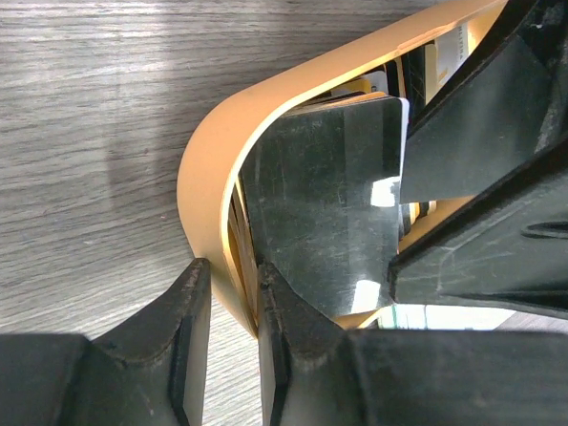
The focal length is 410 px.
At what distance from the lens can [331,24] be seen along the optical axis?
174mm

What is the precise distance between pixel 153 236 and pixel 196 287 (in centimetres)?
5.1

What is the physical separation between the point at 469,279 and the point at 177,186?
0.094 metres

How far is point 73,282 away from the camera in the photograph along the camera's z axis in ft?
0.451

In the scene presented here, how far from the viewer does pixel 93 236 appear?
13.7cm

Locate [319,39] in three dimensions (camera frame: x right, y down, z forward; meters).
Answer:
(0.014, -0.071, 0.172)

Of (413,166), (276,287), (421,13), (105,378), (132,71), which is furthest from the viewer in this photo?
(421,13)

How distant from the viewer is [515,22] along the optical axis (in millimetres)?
141

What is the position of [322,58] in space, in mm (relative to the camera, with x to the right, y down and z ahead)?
(13, -56, 152)

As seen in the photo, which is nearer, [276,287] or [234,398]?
[276,287]

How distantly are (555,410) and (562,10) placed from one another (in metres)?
0.145

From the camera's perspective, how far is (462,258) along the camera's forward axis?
10.9 centimetres

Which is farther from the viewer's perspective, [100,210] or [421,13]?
[421,13]

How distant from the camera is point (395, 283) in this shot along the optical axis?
114 mm

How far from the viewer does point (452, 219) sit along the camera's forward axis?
0.111 m

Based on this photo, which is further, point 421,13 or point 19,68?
point 421,13

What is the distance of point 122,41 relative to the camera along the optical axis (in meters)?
0.126

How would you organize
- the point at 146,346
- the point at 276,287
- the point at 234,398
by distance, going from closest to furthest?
the point at 146,346 < the point at 276,287 < the point at 234,398

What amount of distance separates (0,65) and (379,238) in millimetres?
136

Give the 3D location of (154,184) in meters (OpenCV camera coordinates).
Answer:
(-0.047, -0.010, 0.146)

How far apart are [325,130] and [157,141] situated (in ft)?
0.190

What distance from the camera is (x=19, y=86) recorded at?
112mm

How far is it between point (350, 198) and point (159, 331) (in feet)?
0.300
